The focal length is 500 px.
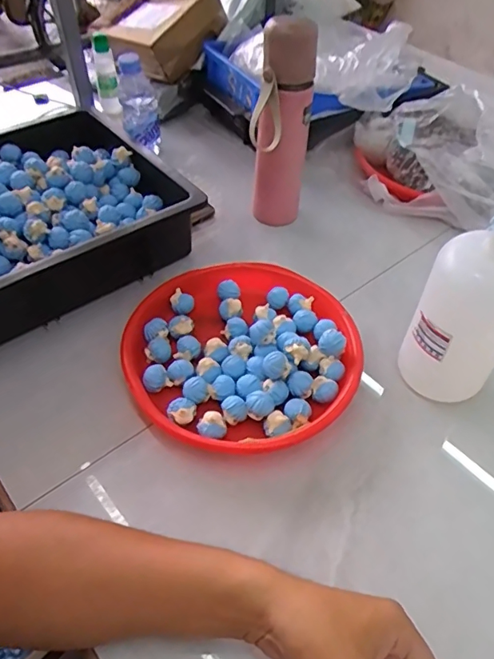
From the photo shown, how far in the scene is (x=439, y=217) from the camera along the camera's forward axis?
2.346 feet

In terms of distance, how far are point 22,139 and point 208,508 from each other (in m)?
0.55

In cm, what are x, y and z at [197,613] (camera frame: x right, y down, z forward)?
(-3.5, 20.0, 35.1)

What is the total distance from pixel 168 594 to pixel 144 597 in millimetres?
18

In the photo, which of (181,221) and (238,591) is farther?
(181,221)

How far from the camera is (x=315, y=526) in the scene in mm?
440

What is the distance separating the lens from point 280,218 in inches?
27.75

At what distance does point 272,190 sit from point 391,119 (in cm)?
27.5

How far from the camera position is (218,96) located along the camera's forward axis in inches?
32.15

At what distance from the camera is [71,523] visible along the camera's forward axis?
14.82 inches

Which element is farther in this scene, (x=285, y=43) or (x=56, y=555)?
(x=285, y=43)

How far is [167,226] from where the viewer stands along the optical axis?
0.60 m

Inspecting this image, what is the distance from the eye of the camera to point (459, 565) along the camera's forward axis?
42.3 centimetres

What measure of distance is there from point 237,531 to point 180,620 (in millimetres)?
96

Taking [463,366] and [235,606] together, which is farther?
[463,366]

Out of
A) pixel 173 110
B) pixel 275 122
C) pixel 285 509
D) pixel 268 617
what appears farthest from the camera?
pixel 173 110

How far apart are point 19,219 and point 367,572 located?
517 mm

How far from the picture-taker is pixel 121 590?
35.7cm

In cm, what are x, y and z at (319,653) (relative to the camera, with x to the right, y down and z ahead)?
(4.5, 20.3, 31.3)

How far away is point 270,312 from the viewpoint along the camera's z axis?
58.0cm

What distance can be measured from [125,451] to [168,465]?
0.148 feet

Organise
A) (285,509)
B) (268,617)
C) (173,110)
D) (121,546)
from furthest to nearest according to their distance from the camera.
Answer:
1. (173,110)
2. (285,509)
3. (121,546)
4. (268,617)

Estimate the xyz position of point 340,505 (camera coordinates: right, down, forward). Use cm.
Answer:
(8.4, 16.0, 45.1)
